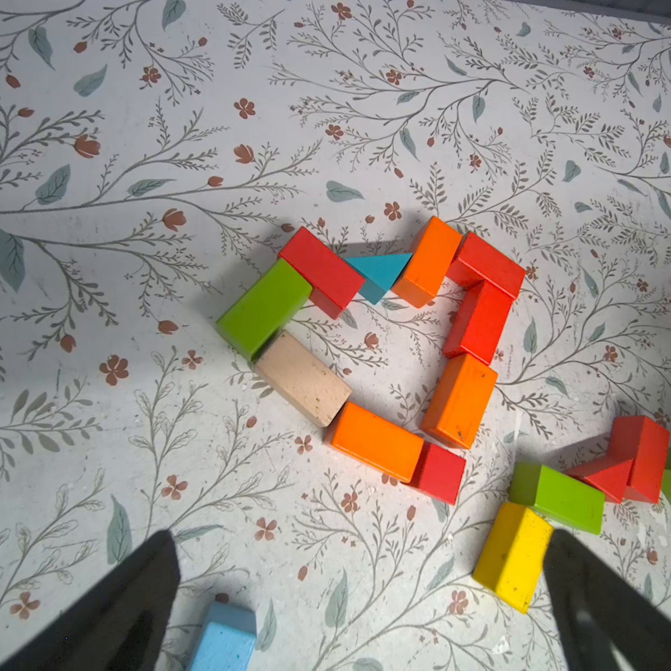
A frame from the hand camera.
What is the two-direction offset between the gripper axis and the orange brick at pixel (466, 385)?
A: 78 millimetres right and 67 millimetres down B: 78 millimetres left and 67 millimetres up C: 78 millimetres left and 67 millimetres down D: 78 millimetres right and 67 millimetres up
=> A: 78 millimetres right and 67 millimetres down
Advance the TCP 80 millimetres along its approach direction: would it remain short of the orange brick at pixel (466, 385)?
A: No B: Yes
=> B: Yes
